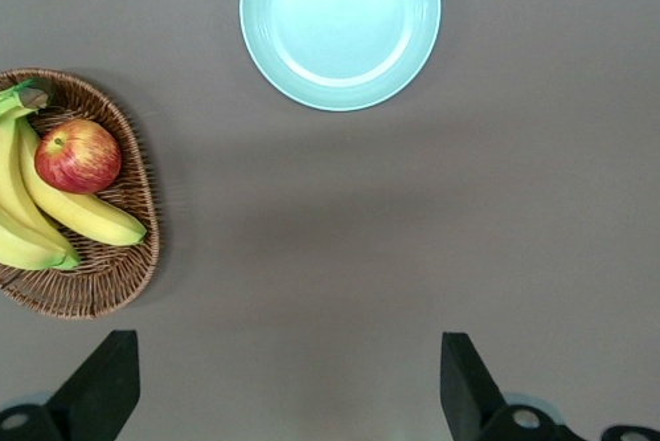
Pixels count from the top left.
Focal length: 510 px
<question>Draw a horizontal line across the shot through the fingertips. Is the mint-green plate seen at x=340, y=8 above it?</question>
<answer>yes</answer>
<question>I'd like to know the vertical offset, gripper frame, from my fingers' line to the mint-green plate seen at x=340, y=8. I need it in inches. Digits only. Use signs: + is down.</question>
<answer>-6.8</answer>
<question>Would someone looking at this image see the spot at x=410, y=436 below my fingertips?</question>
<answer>yes</answer>
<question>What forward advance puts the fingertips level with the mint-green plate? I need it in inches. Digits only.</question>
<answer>14.7</answer>
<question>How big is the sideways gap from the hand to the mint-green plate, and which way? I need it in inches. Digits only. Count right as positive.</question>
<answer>+1.0</answer>
